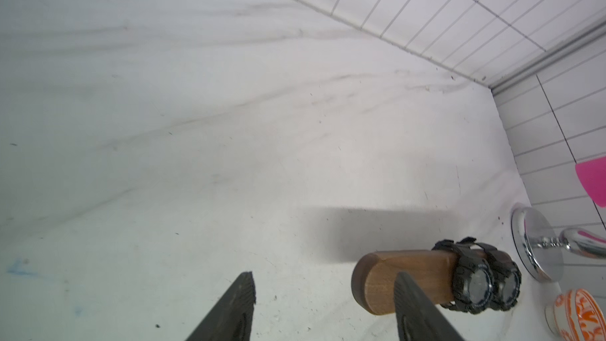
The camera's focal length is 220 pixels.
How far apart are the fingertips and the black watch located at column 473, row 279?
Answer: 23.5 cm
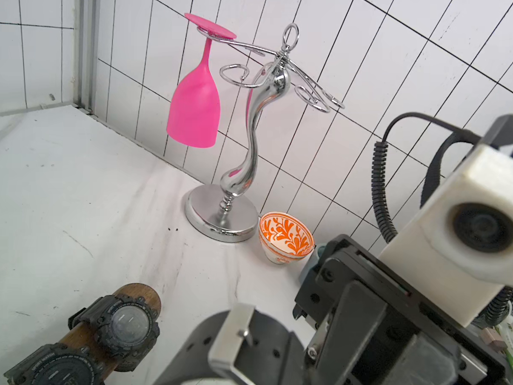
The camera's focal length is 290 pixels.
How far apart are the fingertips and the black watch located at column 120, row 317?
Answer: 26.6 cm
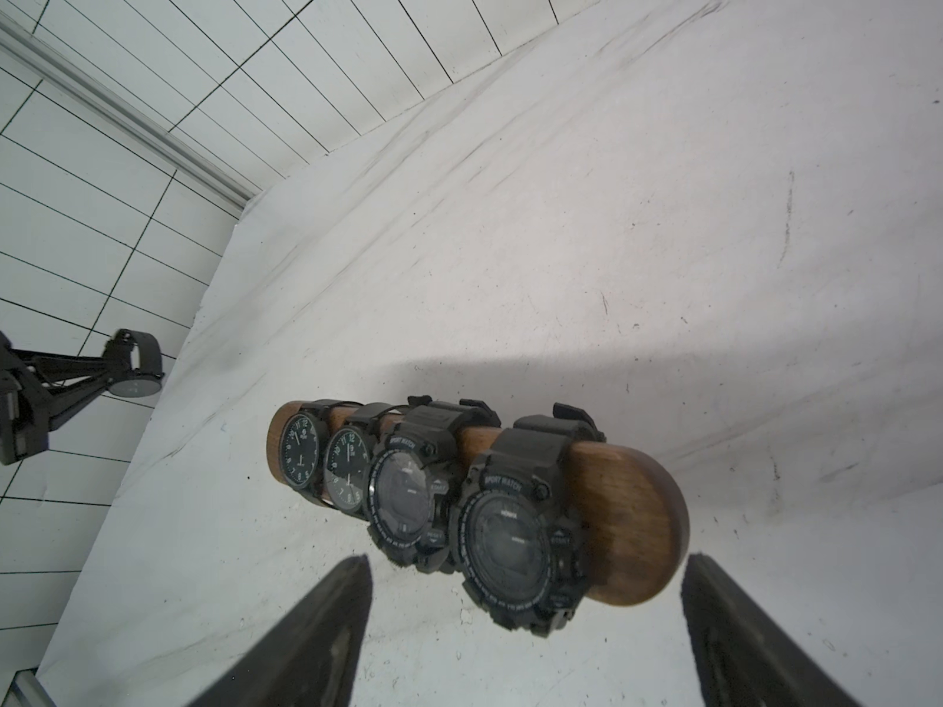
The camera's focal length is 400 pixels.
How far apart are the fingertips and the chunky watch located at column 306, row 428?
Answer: 18.8 cm
